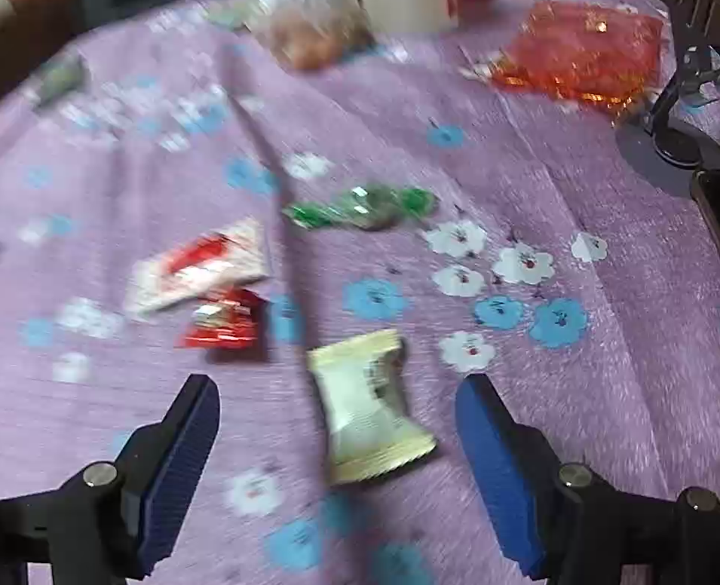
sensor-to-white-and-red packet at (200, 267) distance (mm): 219
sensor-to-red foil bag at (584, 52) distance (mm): 281
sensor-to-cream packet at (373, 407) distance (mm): 162
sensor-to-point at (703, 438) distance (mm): 135
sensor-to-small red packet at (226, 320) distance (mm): 188
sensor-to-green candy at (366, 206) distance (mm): 220
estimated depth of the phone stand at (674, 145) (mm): 227
